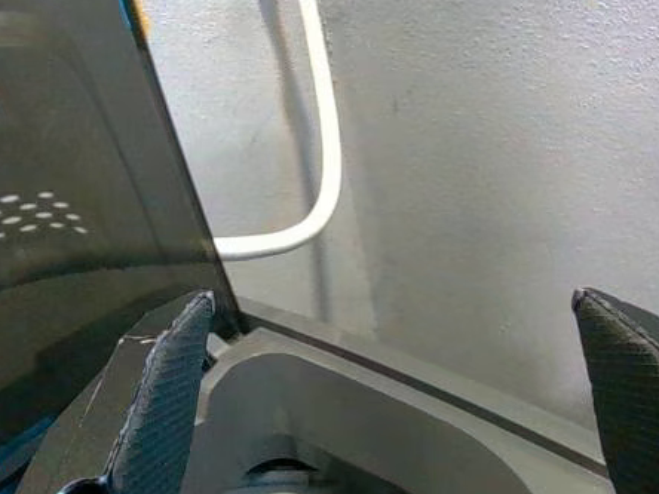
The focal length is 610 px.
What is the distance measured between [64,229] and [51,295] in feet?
0.128

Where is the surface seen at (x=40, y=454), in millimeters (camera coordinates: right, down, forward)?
(-35, 25, 70)

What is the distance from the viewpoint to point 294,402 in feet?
1.304

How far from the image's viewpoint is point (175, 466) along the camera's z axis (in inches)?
3.47

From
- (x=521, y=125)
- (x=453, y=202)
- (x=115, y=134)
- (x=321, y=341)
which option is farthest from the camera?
(x=453, y=202)

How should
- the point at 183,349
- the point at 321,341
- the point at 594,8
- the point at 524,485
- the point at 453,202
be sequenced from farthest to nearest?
the point at 453,202
the point at 594,8
the point at 321,341
the point at 524,485
the point at 183,349

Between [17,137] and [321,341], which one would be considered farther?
[321,341]

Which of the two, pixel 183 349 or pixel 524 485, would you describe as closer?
pixel 183 349

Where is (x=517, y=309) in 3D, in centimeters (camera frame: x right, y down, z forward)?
(21.9, 7.2, 70.3)

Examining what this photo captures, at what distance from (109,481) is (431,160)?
2.144 ft

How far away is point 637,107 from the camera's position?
0.554m

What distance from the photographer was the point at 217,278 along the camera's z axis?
0.413 meters

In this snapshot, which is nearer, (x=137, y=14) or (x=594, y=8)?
(x=137, y=14)

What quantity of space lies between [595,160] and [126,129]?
1.491 feet

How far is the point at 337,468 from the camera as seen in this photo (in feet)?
1.315

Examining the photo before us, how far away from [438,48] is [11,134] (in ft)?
1.524

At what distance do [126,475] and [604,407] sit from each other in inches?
2.93

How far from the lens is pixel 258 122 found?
2.118ft

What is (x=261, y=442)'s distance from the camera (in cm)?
41.3

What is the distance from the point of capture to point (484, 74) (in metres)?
0.619

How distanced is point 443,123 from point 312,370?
381 mm

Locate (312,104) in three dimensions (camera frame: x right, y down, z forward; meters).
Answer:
(-0.022, -0.171, 0.700)

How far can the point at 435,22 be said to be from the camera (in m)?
0.627
